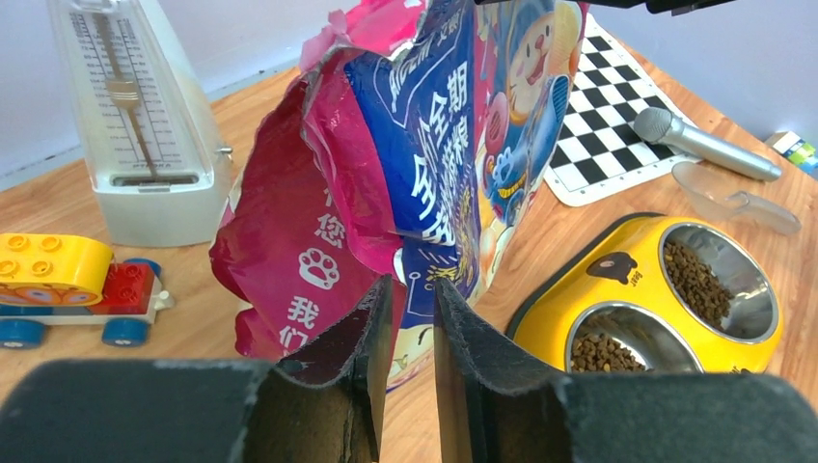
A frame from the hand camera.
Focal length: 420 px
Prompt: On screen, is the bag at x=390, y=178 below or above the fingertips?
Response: above

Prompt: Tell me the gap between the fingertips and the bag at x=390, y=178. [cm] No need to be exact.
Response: 5 centimeters

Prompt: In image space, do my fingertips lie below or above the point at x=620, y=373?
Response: above

